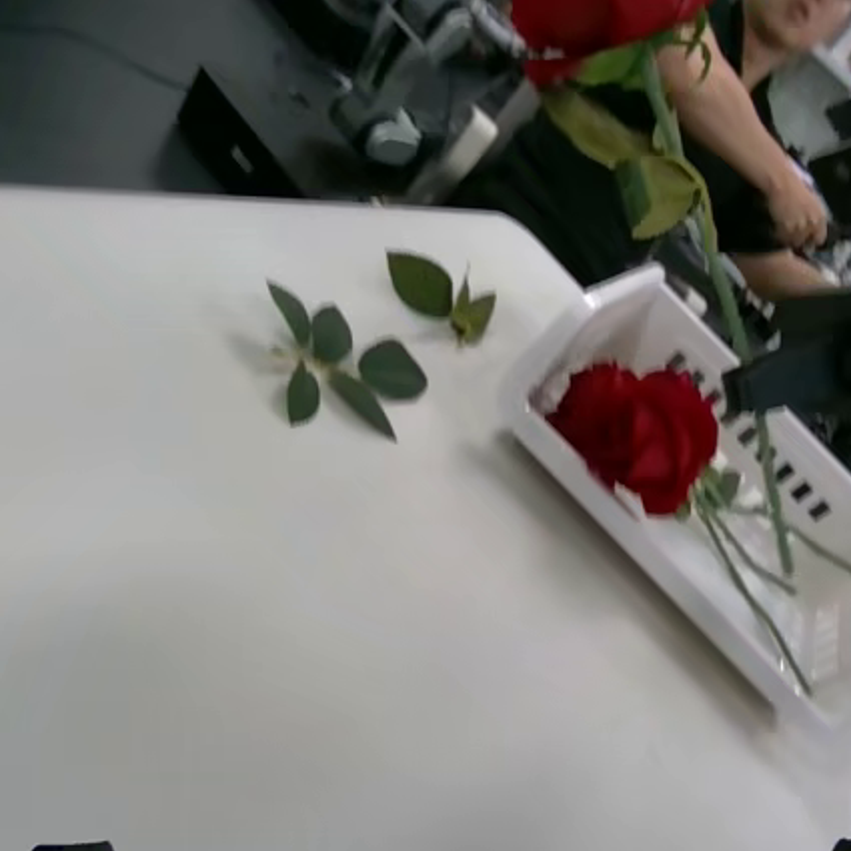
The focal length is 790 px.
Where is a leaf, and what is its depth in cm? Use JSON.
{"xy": [419, 283], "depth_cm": 64.9}
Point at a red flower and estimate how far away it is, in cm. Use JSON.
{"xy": [659, 439], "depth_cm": 54.7}
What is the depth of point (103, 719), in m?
0.283
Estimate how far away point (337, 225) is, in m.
0.659
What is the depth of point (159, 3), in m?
2.595
